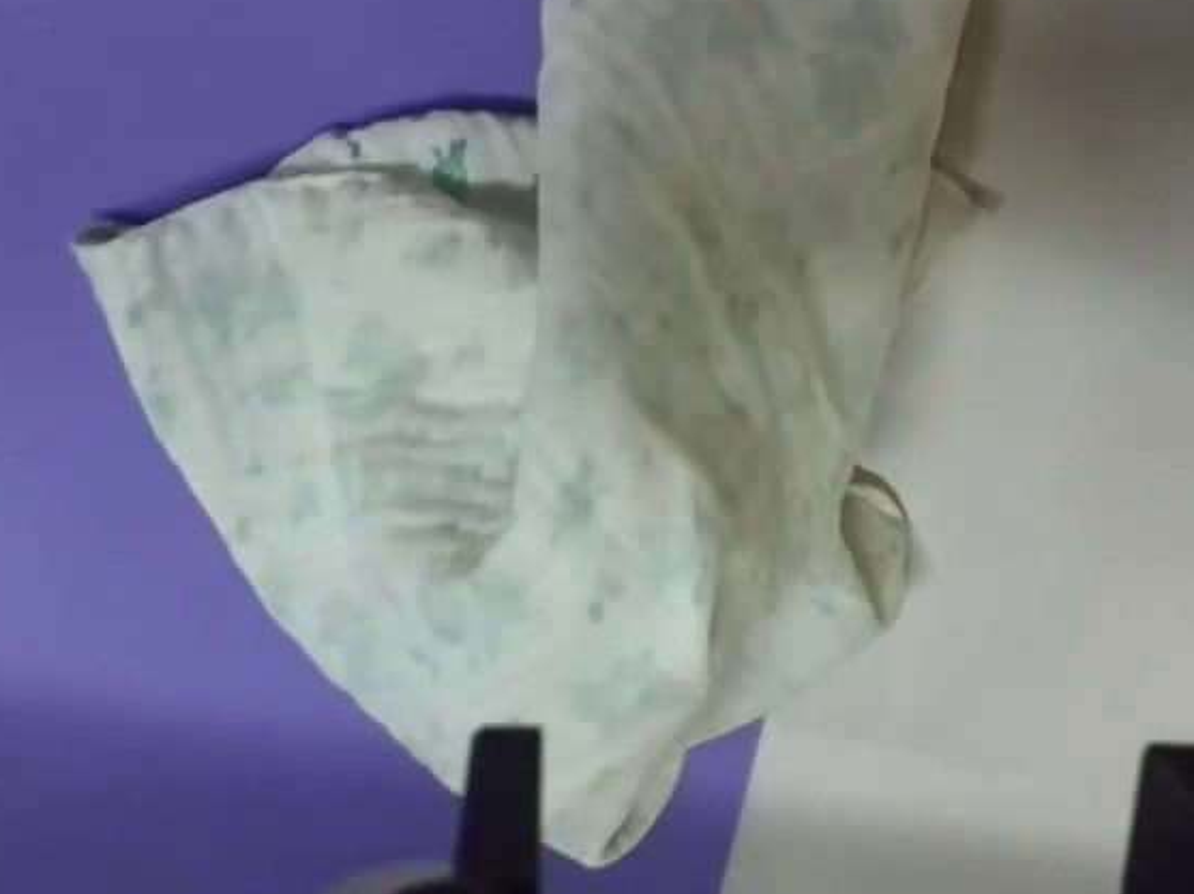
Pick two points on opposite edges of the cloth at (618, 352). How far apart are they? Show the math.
Real span ≈ 18.1 cm
Edge pixels: (268, 609), (940, 116)
Span in the image = √((940 - 268)² + (609 - 116)²) = 833 px
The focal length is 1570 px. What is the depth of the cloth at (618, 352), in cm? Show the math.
Distance from the camera = focal length × real span / span in the image = 1570 × 18.1 / 833 = 34.1 cm
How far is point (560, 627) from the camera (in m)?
0.331
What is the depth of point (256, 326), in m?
0.343
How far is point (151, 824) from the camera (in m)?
0.402
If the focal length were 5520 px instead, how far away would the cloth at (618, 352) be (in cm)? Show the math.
Distance from the camera = focal length × real span / span in the image = 5520 × 18.1 / 833 = 119.9 cm
